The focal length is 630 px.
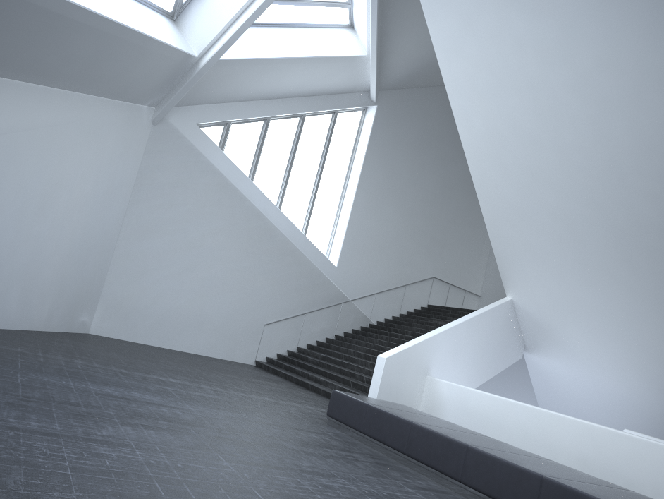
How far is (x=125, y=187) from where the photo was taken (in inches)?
615

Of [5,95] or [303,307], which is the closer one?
[5,95]

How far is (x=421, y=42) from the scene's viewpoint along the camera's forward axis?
19.6m

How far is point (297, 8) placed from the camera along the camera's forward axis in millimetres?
16849

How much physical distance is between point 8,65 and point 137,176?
5917 mm

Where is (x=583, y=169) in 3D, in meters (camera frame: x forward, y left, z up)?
(11.68, -4.69, 1.50)

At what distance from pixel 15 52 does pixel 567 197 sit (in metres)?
10.4

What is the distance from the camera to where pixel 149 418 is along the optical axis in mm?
7024

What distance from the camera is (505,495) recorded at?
21.8 feet

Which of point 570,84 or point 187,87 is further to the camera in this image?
point 187,87

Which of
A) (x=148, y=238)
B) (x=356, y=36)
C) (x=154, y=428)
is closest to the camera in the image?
(x=154, y=428)

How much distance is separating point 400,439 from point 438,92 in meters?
18.1

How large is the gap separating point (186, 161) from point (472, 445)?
1212cm

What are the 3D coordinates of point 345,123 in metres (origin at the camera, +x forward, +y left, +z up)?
(21.70, -0.45, 4.38)

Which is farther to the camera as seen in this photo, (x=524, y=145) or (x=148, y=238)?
(x=148, y=238)

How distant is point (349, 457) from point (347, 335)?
13442mm

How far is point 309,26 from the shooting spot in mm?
17812

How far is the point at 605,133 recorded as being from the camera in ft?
34.9

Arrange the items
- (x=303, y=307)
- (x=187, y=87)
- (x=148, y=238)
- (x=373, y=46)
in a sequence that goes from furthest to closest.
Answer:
(x=303, y=307) → (x=373, y=46) → (x=148, y=238) → (x=187, y=87)

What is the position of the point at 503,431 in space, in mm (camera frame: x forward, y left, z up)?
(11957, -3277, -3472)

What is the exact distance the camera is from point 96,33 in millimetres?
11041

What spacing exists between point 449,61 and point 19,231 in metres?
9.32

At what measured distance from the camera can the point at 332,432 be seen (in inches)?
376
